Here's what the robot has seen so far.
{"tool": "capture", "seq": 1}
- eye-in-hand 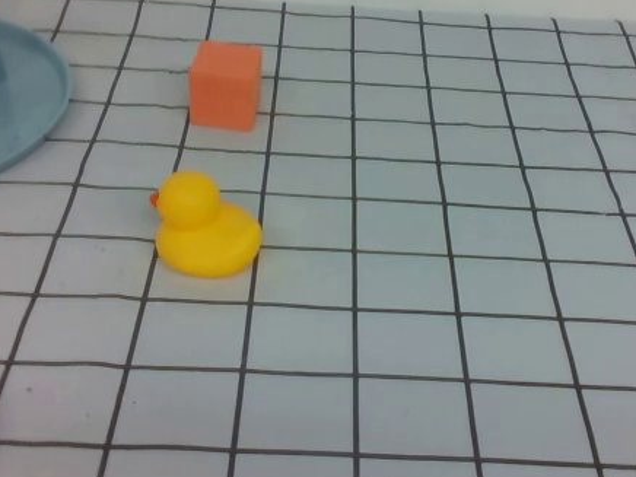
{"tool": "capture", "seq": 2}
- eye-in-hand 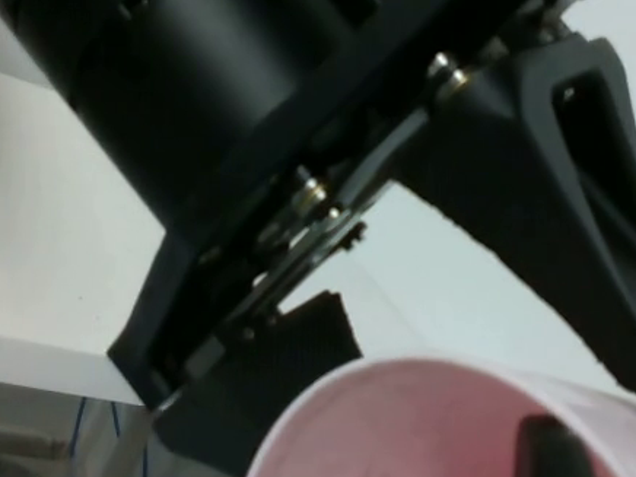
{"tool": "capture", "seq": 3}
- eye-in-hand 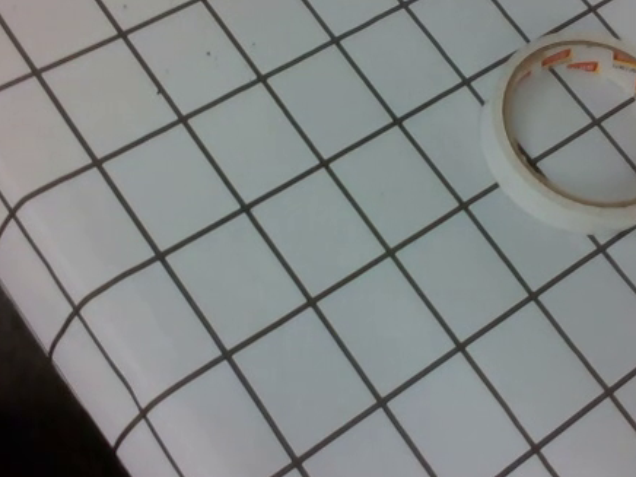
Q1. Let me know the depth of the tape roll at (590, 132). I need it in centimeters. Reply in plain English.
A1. It's about 39.1 cm away.

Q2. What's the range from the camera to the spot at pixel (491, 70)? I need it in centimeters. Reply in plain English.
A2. 39.7 cm, roughly.

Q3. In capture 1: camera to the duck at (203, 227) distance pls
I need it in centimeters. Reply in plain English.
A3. It's roughly 40.5 cm from the lens.

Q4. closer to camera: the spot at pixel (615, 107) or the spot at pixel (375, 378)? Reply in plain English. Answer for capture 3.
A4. The spot at pixel (375, 378) is the nearer one.

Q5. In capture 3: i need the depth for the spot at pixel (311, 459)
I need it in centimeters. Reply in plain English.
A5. The spot at pixel (311, 459) sits about 32.7 cm away.

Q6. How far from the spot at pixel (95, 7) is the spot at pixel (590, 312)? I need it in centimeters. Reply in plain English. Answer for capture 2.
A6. They're about 10.0 cm apart.

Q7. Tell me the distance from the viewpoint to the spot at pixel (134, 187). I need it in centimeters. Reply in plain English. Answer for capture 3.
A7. 35.6 cm from the camera.

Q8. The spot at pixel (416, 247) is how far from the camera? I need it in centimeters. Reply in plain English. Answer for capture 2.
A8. Maybe 75.5 cm.

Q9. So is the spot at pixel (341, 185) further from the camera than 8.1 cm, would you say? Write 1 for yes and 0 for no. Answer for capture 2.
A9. 1

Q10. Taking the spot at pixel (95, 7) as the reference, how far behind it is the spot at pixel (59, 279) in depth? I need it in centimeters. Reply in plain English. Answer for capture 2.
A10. Something like 52.6 cm.

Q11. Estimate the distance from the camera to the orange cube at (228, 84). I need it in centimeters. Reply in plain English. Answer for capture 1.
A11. It's about 48.6 cm away.

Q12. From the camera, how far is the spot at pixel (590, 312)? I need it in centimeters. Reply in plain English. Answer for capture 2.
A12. Roughly 13.3 cm from the viewpoint.

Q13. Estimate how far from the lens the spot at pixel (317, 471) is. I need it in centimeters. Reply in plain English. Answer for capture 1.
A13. It's about 34.1 cm away.

